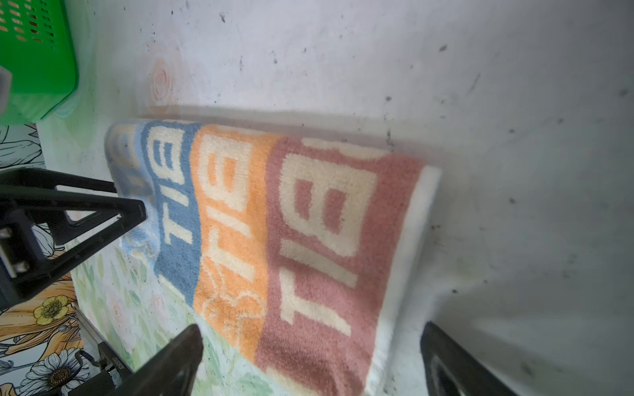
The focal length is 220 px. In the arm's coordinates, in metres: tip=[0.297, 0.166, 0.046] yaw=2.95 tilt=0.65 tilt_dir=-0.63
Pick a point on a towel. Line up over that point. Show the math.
Towel: pixel (280, 233)
Where the gripper would land: (328, 313)
Offset right in the picture ≈ -0.026 m
Offset up in the picture ≈ 0.035 m
Picture right, in the arm's axes = (cos(yaw), sin(yaw)) = (cos(2.95), sin(2.95)) = (-0.982, 0.190)
Picture up, in the arm's axes = (-sin(yaw), cos(yaw)) = (-0.190, -0.982)
Move = offset right × picture right + offset up × picture up = -0.026 × (-0.982, 0.190) + 0.035 × (-0.190, -0.982) = (0.019, -0.039) m
Goal = tip + move = (0.297, 0.166) + (0.019, -0.039) = (0.316, 0.127) m
Length of the move = √(0.019² + (-0.039)²) = 0.043 m
Lined up to begin with (within 0.02 m)? 0.043 ≥ 0.02, so no
